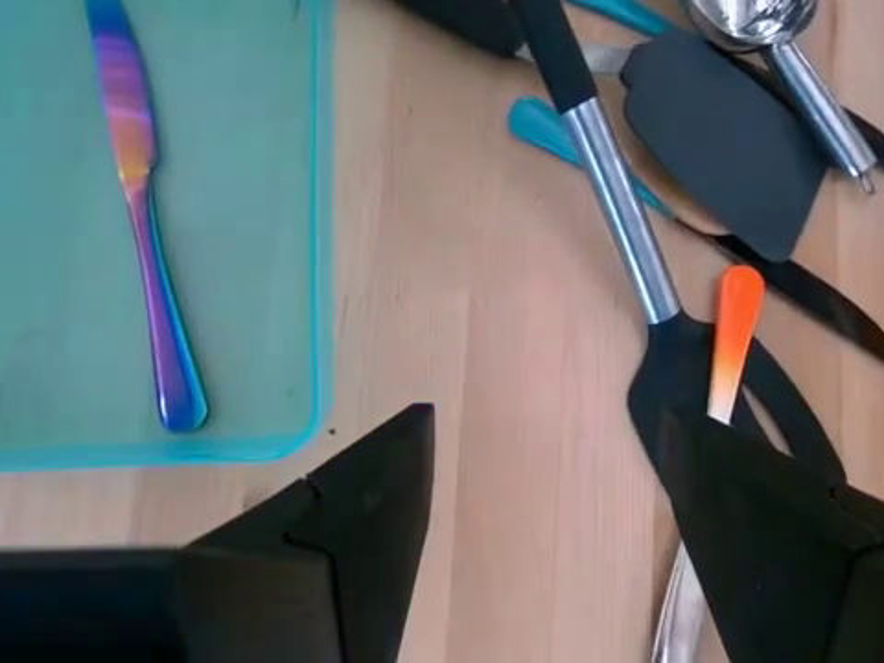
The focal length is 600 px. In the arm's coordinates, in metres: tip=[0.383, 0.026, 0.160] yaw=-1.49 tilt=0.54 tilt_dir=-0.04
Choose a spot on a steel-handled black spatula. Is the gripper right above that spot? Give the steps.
Steel-handled black spatula: pixel (621, 220)
Where the gripper would land: (495, 434)
Error right in the image ~ 0.054 m
Error up in the image ~ 0.093 m
Image right, in the arm's axes = (cos(yaw), sin(yaw)) = (cos(-1.49), sin(-1.49)) = (0.081, -0.997)
Image up, in the arm's axes = (-sin(yaw), cos(yaw)) = (0.997, 0.081)
Move = error right * image right + error up * image up = 0.054 * (0.081, -0.997) + 0.093 * (0.997, 0.081) = (0.097, -0.046) m
Target = tip + move = (0.383, 0.026) + (0.097, -0.046) = (0.480, -0.020) m
Distance to move = sqrt(0.097**2 + (-0.046)**2) = 0.107 m
Lined up (within 0.02 m)? 0.107 >= 0.02, so no
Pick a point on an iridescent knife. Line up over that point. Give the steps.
Iridescent knife: pixel (144, 203)
Where the gripper would land: (495, 434)
Error right in the image ~ -0.167 m
Error up in the image ~ 0.107 m
Image right, in the arm's axes = (cos(yaw), sin(yaw)) = (cos(-1.49), sin(-1.49)) = (0.081, -0.997)
Image up, in the arm's axes = (-sin(yaw), cos(yaw)) = (0.997, 0.081)
Move = error right * image right + error up * image up = -0.167 * (0.081, -0.997) + 0.107 * (0.997, 0.081) = (0.093, 0.175) m
Target = tip + move = (0.383, 0.026) + (0.093, 0.175) = (0.476, 0.201) m
Distance to move = sqrt(0.093**2 + 0.175**2) = 0.198 m
Lined up to begin with (within 0.02 m)? 0.198 >= 0.02, so no
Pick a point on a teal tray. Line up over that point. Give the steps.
Teal tray: pixel (4, 277)
Where the gripper would land: (495, 434)
Error right in the image ~ -0.228 m
Error up in the image ~ 0.071 m
Image right, in the arm's axes = (cos(yaw), sin(yaw)) = (cos(-1.49), sin(-1.49)) = (0.081, -0.997)
Image up, in the arm's axes = (-sin(yaw), cos(yaw)) = (0.997, 0.081)
Move = error right * image right + error up * image up = -0.228 * (0.081, -0.997) + 0.071 * (0.997, 0.081) = (0.052, 0.233) m
Target = tip + move = (0.383, 0.026) + (0.052, 0.233) = (0.435, 0.259) m
Distance to move = sqrt(0.052**2 + 0.233**2) = 0.239 m
Lined up to begin with (within 0.02 m)? 0.239 >= 0.02, so no
